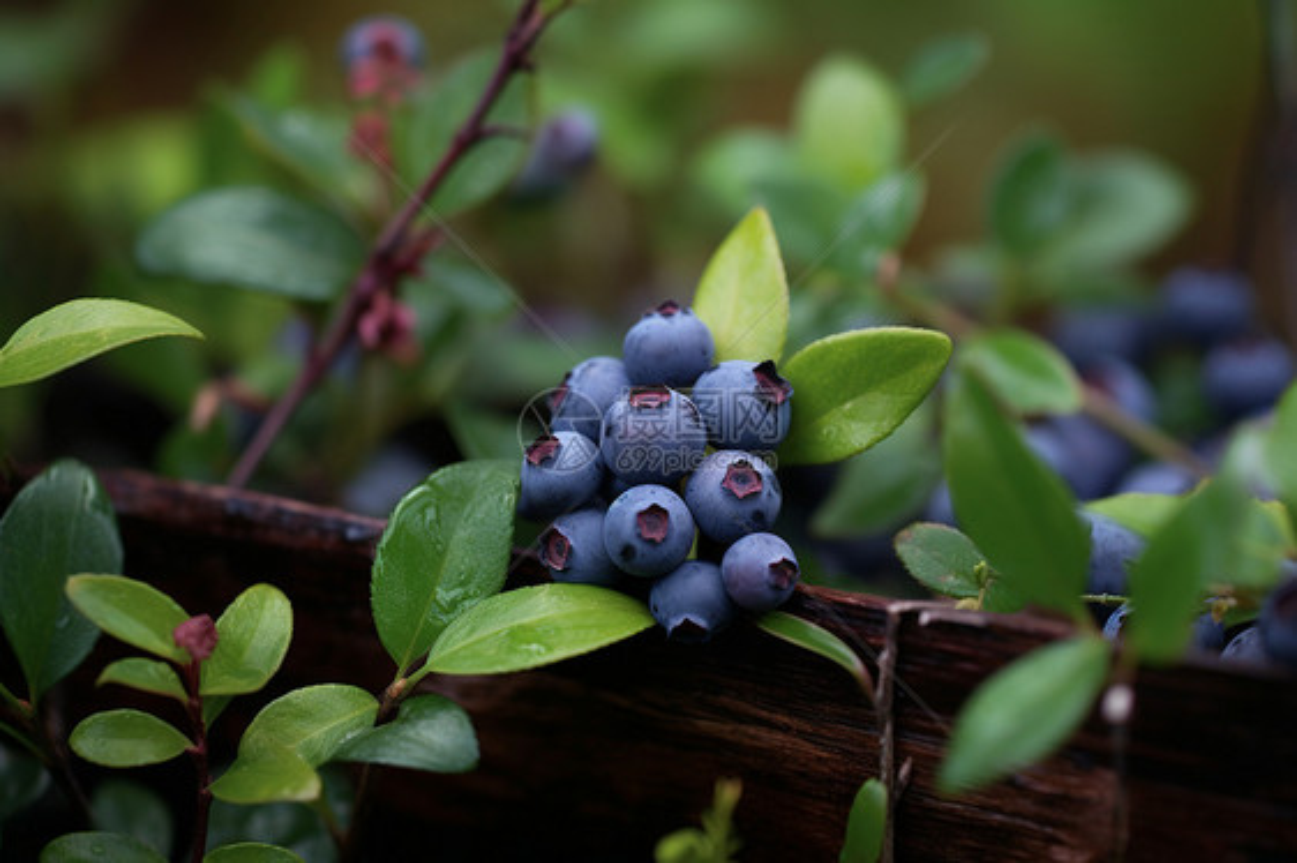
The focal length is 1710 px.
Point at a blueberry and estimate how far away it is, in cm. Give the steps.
Pixel: (1099, 333)
Endpoints: (1048, 335), (1148, 333)
Apparent span = √((1148 − 1048)² + (335 − 333)²) = 100 px
Physical span ≈ 1.4 cm
Distance = focal length × physical span ÷ apparent span = 1710 × 1.4 ÷ 100 = 23.9 cm
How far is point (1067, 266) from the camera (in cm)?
22.9
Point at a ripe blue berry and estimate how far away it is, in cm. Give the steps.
Pixel: (1205, 305)
Endpoints: (1161, 308), (1254, 301)
Apparent span = √((1254 − 1161)² + (308 − 301)²) = 93 px
Physical span ≈ 1.2 cm
Distance = focal length × physical span ÷ apparent span = 1710 × 1.2 ÷ 93 = 22.1 cm
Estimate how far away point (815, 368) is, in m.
0.148
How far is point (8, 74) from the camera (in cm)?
27.4
